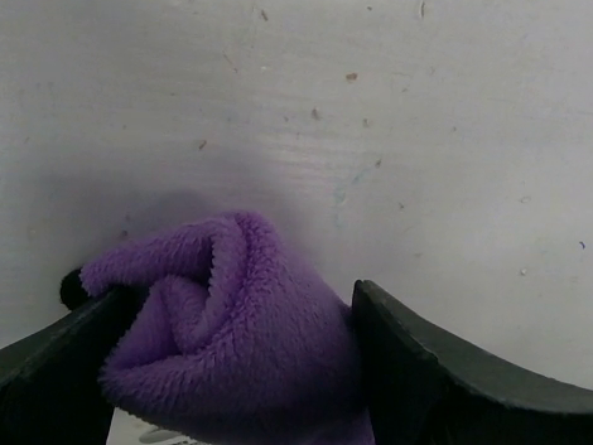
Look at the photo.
[INFO] depth separation the surface at (x=398, y=371) to the surface at (x=418, y=148): 6.5 cm
[INFO] depth order the purple towel @ (x=239, y=342) vs the surface at (x=276, y=22) - farther: the surface at (x=276, y=22)
[INFO] depth order the surface at (x=298, y=76) vs the surface at (x=35, y=388) - farther: the surface at (x=298, y=76)
[INFO] estimated depth of the surface at (x=274, y=92): 14.3 cm
[INFO] the surface at (x=10, y=290) depth (from camera): 14.1 cm
[INFO] 3D dist the surface at (x=10, y=290) to the purple towel @ (x=239, y=342): 7.9 cm
[INFO] range the surface at (x=418, y=148) to the surface at (x=276, y=22): 6.6 cm
